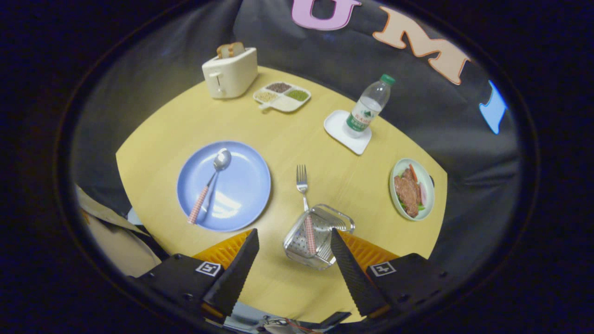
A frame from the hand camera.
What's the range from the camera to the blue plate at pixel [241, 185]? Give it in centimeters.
30.4
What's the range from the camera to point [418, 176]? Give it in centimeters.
38.0
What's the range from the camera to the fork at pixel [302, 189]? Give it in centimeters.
32.2
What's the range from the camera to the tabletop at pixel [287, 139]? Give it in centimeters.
38.1
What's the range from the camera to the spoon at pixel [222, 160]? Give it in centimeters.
31.6
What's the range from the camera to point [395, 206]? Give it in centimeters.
34.0
